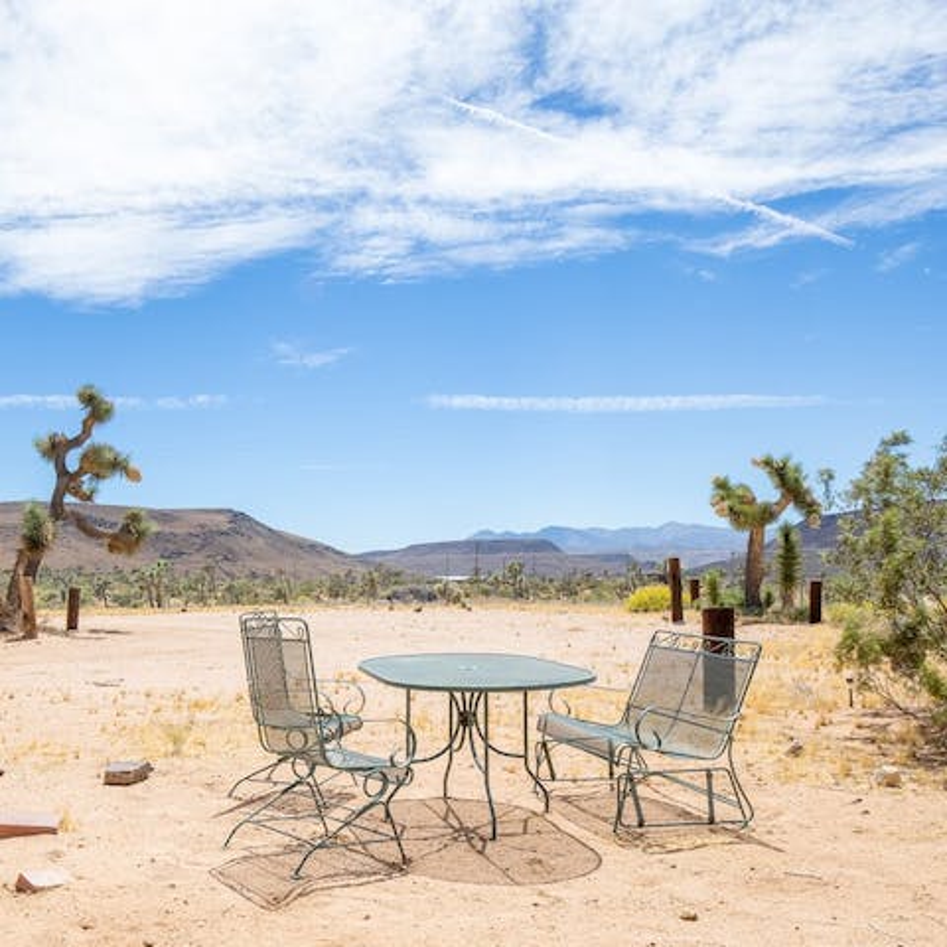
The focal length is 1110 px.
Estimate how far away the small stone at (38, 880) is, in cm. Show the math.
Opposite edges: (14, 885), (69, 878)
True size ~ 26.6 cm
Size in pixels = sqrt((69 - 14)**2 + (885 - 878)**2) = 55 px
Distance = focal length * true size / size in pixels = 1110 * 26.6 / 55 = 536.8 cm
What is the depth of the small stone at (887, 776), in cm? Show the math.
Opposite edges: (874, 776), (902, 776)
True size ~ 19.8 cm
Size in pixels = 902 - 874 = 28 px
Distance = focal length * true size / size in pixels = 1110 * 19.8 / 28 = 784.9 cm
